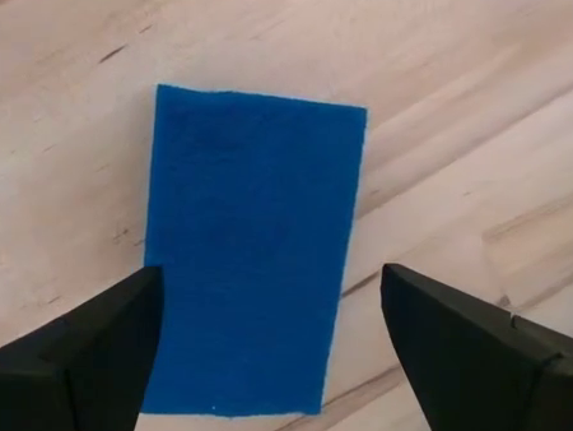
The move that takes the tool tip to the blue sponge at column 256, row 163, in its own frame, is 0.5 centimetres left, 2.7 centimetres up and 2.4 centimetres forward.
